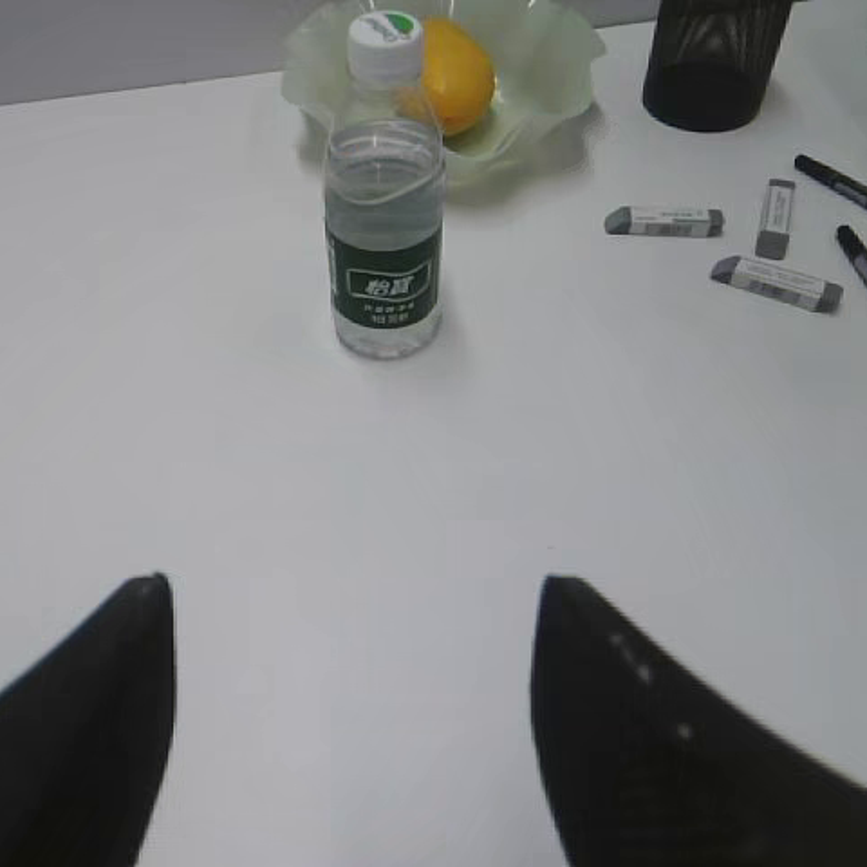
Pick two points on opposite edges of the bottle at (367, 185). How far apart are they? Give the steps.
Actual span ~ 5.5 cm
Edge pixels: (326, 185), (443, 185)
Span in pixels = 443 - 326 = 117 px
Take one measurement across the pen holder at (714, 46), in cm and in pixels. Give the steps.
Actual span ~ 7.6 cm
Edge pixels: (652, 47), (770, 71)
Span in pixels = sqrt((770 - 652)**2 + (71 - 47)**2) = 120 px
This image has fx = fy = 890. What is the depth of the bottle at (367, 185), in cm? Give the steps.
Distance = focal length * actual span / span in pixels = 890 * 5.5 / 117 = 41.8 cm
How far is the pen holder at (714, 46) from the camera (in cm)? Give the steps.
Distance = focal length * actual span / span in pixels = 890 * 7.6 / 120 = 56.4 cm
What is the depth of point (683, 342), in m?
0.47
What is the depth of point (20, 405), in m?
0.47
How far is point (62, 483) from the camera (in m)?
0.44
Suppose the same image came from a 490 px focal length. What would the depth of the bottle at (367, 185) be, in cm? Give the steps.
Distance = focal length * actual span / span in pixels = 490 * 5.5 / 117 = 23.0 cm
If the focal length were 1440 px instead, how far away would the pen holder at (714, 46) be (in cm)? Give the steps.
Distance = focal length * actual span / span in pixels = 1440 * 7.6 / 120 = 91.2 cm
